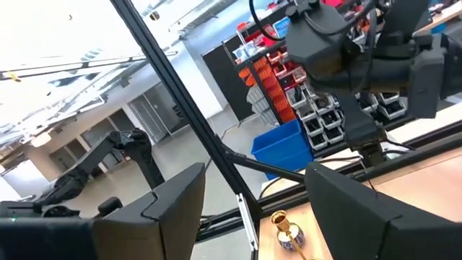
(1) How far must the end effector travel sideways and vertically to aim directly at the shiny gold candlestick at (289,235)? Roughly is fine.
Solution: right: 0.10 metres, down: 0.28 metres
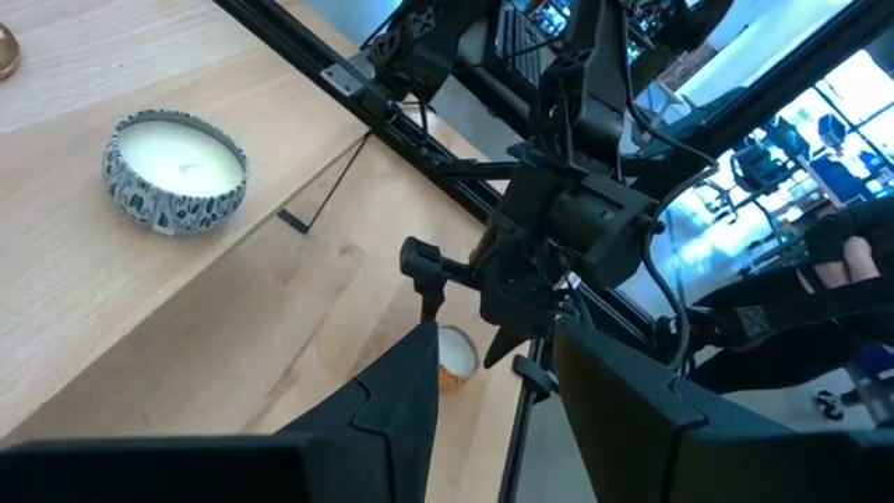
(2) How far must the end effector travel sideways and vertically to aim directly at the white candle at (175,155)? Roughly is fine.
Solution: left: 0.15 metres, up: 0.03 metres
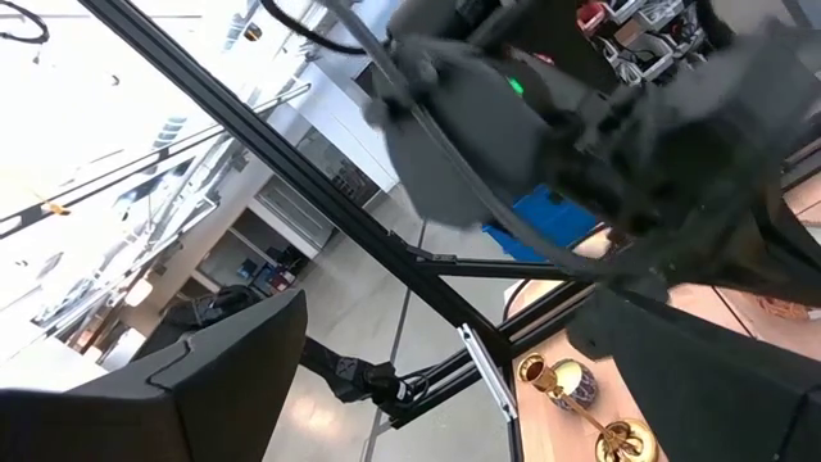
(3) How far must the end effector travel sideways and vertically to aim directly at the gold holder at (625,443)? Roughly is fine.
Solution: right: 0.21 metres, down: 0.30 metres
